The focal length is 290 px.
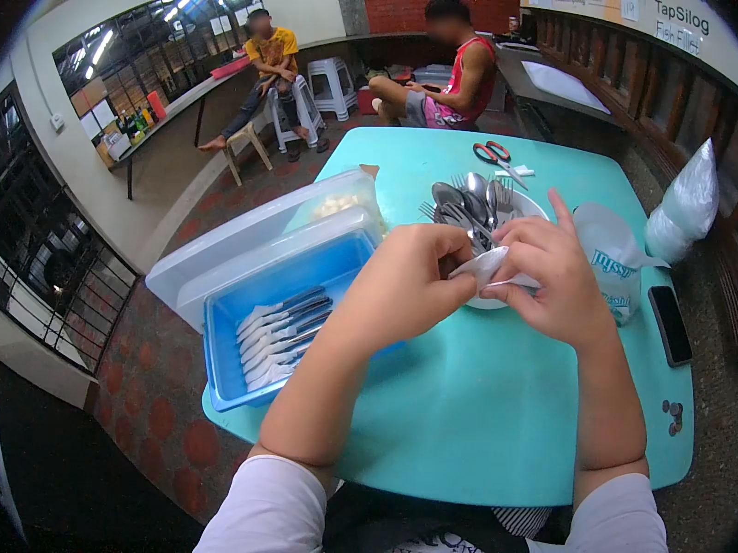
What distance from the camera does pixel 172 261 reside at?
0.870ft

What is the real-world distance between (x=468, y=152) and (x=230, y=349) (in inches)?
27.86

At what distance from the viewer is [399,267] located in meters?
0.19

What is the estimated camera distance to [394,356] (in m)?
0.41

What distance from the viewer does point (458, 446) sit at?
31.1 cm

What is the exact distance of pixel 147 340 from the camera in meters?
1.36

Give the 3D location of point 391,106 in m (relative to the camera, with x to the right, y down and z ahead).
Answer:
(0.112, -0.905, 1.305)

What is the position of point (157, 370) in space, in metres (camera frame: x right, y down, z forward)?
(-1.219, 0.522, 1.219)

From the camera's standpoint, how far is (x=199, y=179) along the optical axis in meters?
2.04

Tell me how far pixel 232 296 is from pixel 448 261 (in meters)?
0.37

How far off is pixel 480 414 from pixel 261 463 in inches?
11.06

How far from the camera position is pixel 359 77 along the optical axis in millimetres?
2311

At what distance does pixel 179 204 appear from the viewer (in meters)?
1.93

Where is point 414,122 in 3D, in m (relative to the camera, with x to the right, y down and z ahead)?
(0.212, -0.746, 1.209)

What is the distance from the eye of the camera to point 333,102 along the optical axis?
2.40 meters
